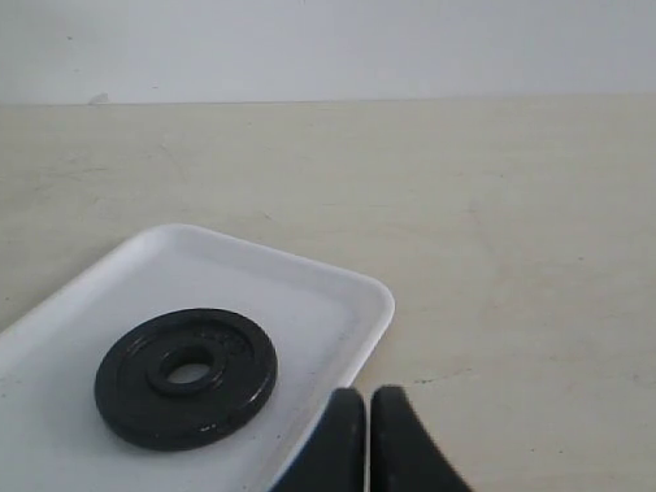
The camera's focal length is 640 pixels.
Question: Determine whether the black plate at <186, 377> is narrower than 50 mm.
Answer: No.

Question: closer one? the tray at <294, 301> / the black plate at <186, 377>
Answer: The black plate.

